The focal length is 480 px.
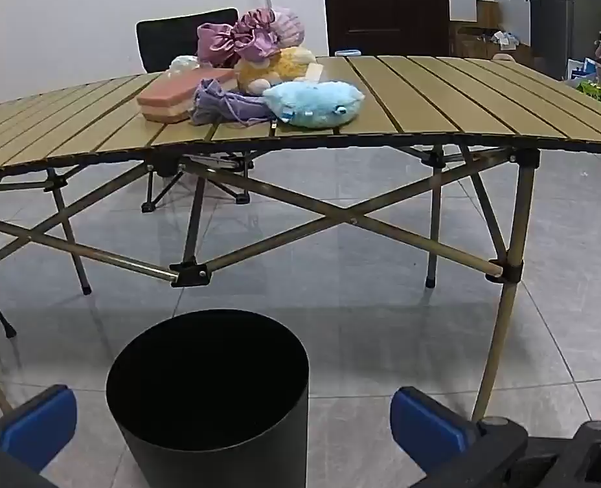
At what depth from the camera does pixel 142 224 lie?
140.3 cm

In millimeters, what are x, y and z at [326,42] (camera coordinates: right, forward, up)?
(129, 1961, 872)

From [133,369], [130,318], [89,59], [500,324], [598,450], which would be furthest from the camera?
[89,59]

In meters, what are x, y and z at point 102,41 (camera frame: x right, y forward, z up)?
(-0.869, 1.922, 0.944)

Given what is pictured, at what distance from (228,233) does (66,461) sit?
0.781 m

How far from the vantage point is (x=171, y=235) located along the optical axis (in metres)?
1.324

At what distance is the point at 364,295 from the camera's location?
1041 millimetres

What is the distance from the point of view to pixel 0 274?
1188 mm

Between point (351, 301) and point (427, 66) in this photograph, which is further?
point (351, 301)

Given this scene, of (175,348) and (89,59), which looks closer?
(175,348)

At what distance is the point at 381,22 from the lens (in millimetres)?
3924

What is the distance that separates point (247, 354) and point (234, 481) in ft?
0.626

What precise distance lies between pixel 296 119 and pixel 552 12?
112.44 inches

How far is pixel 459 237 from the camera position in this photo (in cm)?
124.5

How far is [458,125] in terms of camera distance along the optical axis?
440 millimetres

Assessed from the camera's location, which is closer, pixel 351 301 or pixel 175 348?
pixel 175 348

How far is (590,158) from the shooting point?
5.907ft

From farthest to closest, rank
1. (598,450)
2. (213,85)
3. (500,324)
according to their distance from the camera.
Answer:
(500,324)
(213,85)
(598,450)

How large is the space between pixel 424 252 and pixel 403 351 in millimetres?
368

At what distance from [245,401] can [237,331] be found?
0.382 feet

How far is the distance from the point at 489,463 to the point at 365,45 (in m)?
4.389

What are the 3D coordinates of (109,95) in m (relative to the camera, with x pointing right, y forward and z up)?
(-0.307, 0.723, 0.250)

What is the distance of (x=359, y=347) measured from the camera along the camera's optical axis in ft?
2.941
